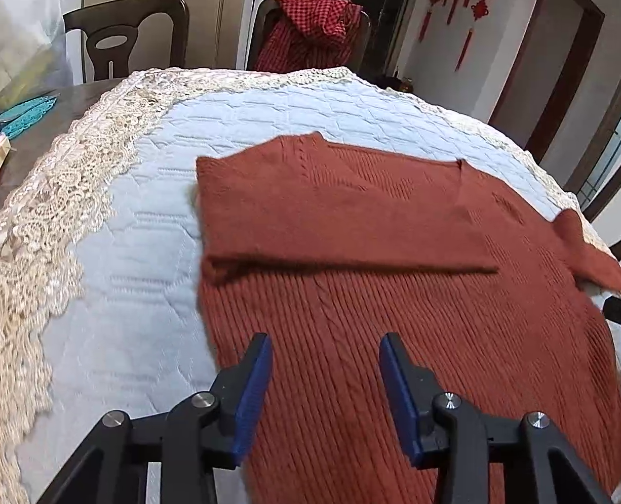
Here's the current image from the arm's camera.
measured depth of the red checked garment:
0.807 m
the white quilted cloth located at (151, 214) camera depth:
0.211 m
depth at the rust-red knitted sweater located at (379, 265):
0.205 m
